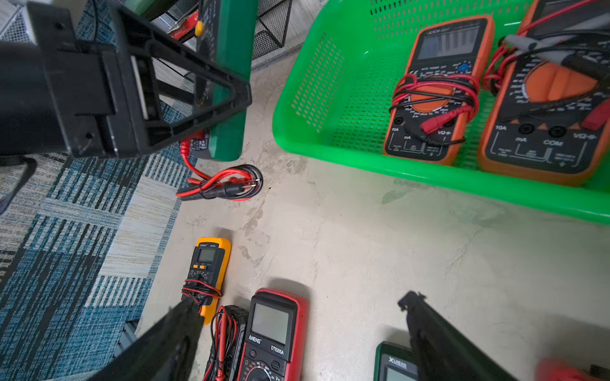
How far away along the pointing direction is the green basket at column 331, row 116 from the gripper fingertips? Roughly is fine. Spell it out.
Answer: thirty-two centimetres
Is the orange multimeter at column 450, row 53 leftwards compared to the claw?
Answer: nope
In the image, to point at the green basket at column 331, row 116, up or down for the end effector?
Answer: up
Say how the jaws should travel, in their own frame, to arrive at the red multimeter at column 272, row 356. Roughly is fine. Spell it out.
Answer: four centimetres to the left; twenty-one centimetres down; nine centimetres forward
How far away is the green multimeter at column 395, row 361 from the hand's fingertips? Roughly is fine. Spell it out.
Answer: seventeen centimetres
